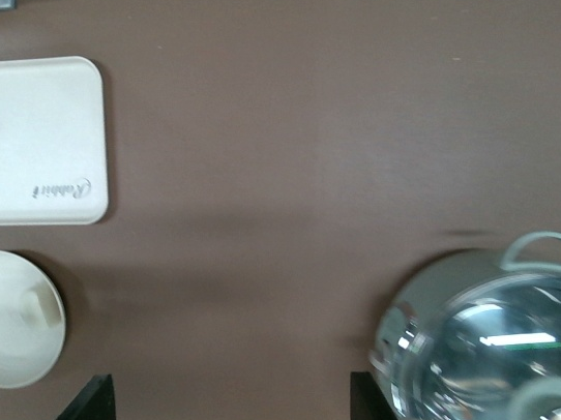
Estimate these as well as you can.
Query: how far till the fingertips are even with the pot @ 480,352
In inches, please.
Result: ~11.1 in
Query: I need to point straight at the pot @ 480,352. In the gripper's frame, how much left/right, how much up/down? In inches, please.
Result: 10.6 in to the right, then 4.3 in down
